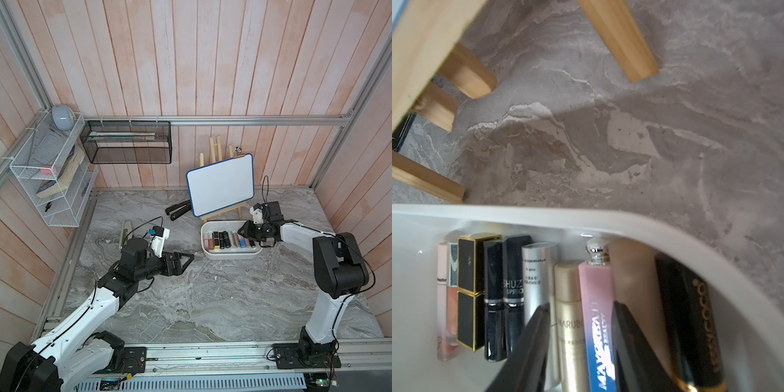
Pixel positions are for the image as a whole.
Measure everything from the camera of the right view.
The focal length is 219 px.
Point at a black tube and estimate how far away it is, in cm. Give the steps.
Position in the image: (692, 305)
Edge pixels: (665, 328), (713, 319)
Size in pixels = sqrt((713 - 665)^2 + (328 - 319)^2) = 49 px
Actual size ≈ 1.9 cm
Distance from the camera = focal length * actual size / size in pixels = 219 * 1.9 / 49 = 8.5 cm
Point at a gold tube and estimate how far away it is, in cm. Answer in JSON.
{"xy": [569, 298], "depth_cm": 11.7}
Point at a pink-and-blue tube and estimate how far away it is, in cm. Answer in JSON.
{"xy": [594, 291], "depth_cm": 10.8}
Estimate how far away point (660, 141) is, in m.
0.118
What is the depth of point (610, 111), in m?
0.133
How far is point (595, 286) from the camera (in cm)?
10.7
